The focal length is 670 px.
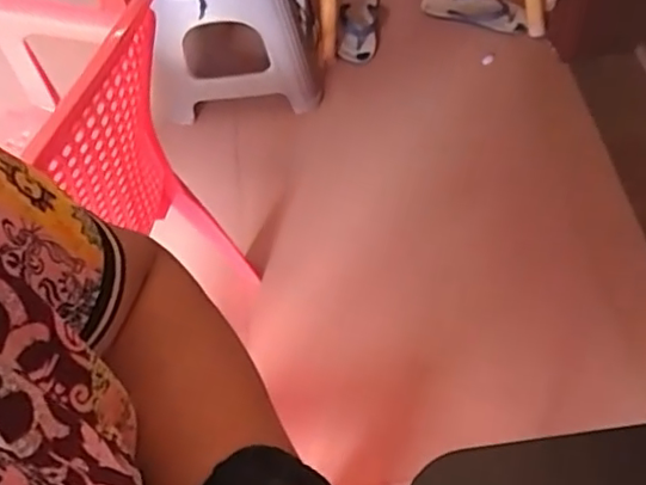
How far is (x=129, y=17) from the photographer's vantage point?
0.654 m

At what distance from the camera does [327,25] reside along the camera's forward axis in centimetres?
139.1

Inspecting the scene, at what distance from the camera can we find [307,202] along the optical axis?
1.469 metres

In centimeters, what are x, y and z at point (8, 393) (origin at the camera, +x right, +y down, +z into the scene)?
(-9.7, 4.7, 21.8)

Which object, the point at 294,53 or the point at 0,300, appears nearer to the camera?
the point at 0,300

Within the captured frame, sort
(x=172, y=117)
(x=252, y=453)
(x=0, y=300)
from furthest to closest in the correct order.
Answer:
(x=172, y=117)
(x=252, y=453)
(x=0, y=300)

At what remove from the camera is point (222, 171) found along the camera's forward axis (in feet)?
4.546

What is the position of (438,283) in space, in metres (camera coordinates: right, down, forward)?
(0.257, 0.090, 1.459)

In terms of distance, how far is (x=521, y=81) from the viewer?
1444 millimetres

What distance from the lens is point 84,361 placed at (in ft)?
0.848

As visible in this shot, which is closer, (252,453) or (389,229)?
(252,453)

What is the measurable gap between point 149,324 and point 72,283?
5.8 cm

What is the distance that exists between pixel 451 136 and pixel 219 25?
0.630 meters

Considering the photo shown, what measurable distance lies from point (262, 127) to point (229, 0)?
0.285m

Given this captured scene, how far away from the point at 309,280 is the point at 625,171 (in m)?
0.723

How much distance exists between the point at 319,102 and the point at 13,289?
125.0 cm

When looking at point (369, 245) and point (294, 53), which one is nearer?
point (294, 53)

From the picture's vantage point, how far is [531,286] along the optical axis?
142.1 centimetres

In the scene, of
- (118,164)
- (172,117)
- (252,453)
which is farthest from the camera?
(172,117)

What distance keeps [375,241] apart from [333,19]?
1.604ft

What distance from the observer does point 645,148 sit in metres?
1.353

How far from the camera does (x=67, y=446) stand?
9.10 inches

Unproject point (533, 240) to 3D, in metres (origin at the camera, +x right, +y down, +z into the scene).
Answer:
(0.477, -0.005, 1.479)
